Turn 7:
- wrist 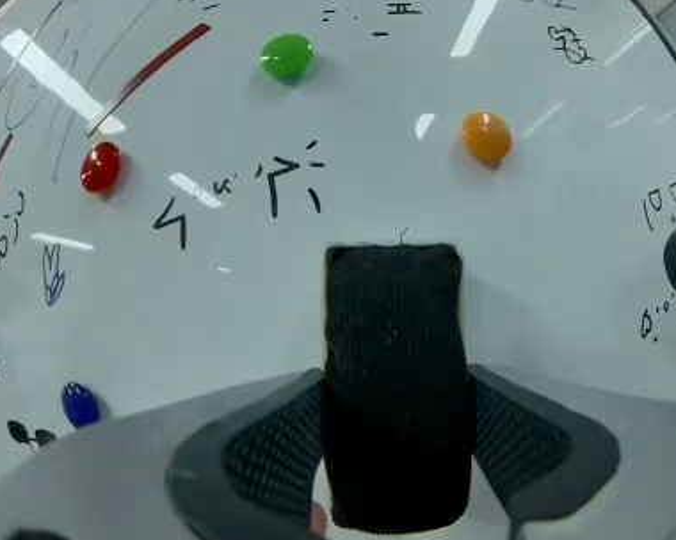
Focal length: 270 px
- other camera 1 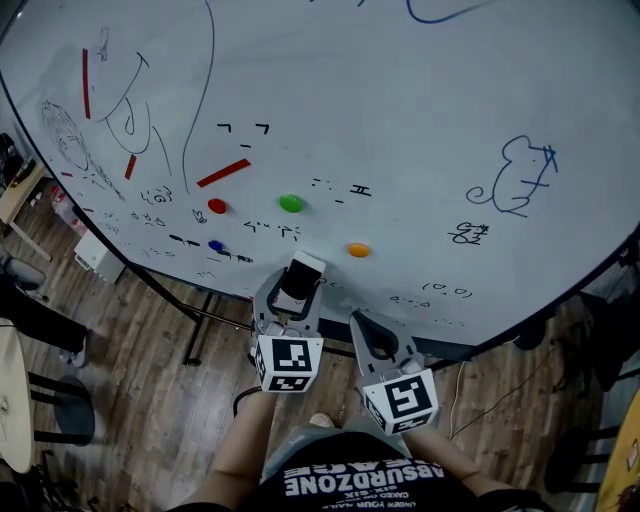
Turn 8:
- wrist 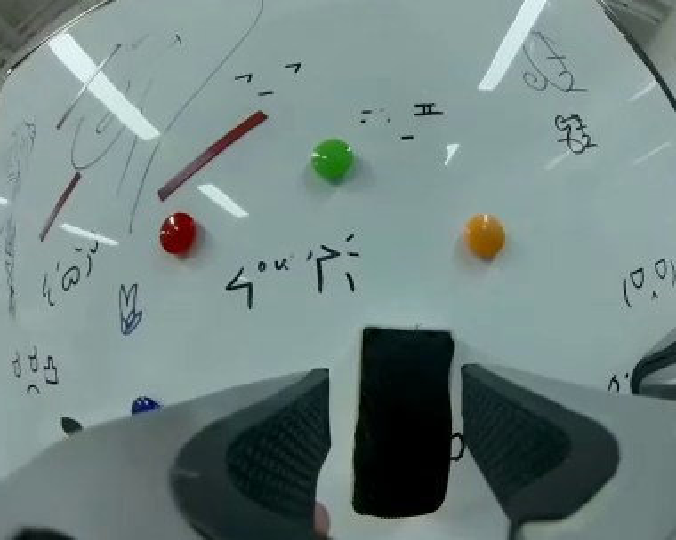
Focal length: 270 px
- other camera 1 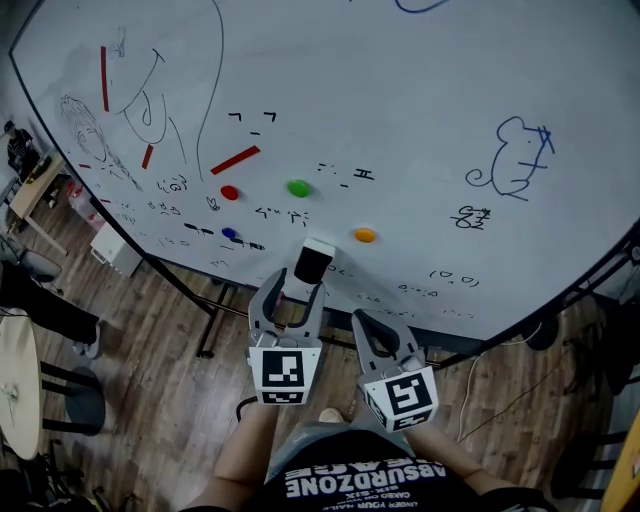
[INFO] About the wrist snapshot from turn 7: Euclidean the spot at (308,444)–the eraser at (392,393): 0.032 metres
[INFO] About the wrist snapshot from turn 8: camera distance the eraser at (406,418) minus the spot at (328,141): -0.032 metres
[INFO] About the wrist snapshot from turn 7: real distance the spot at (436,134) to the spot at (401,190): 0.040 metres
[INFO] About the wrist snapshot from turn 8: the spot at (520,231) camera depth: 0.167 metres
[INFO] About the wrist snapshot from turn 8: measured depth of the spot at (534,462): 0.050 metres
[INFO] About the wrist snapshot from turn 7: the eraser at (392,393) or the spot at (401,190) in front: The eraser at (392,393)
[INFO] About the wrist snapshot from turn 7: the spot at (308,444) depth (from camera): 0.082 metres
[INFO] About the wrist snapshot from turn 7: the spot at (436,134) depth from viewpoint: 0.125 metres
